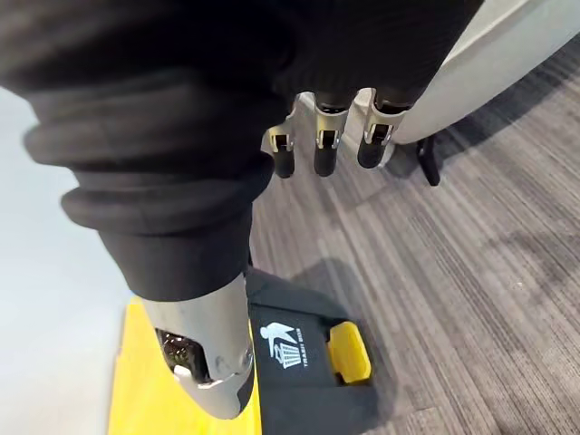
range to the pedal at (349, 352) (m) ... 0.580
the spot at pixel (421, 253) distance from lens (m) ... 0.613
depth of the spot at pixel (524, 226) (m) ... 0.516
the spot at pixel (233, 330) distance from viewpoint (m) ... 0.074
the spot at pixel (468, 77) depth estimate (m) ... 0.389
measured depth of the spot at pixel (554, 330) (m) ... 0.441
